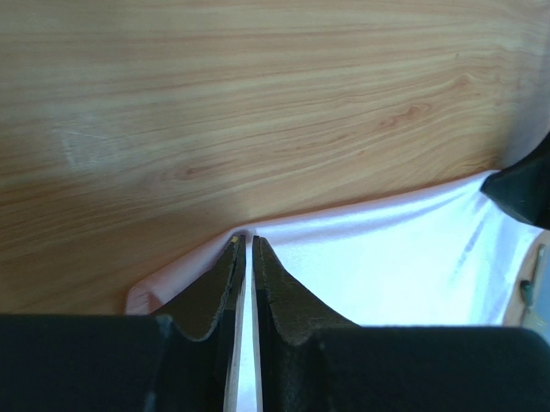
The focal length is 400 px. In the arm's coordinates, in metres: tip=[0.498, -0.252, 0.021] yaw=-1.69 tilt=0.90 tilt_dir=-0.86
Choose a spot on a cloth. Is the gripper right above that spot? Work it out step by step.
Cloth: pixel (407, 259)
Where the gripper would land: (238, 243)
Error right in the picture ≈ 0.150 m
Error up in the picture ≈ -0.050 m
Picture right, in the arm's axes = (cos(yaw), sin(yaw)) = (cos(-1.69), sin(-1.69)) = (-0.119, -0.993)
Picture up, in the arm's axes = (-sin(yaw), cos(yaw)) = (0.993, -0.119)
Move = error right · picture right + error up · picture up = 0.150 · (-0.119, -0.993) + (-0.050) · (0.993, -0.119) = (-0.068, -0.143) m
Goal = tip + move = (0.498, -0.252) + (-0.068, -0.143) = (0.430, -0.395) m
Distance to move = √((-0.068)² + (-0.143)²) = 0.158 m
Lined up (within 0.02 m)? 0.158 ≥ 0.02, so no
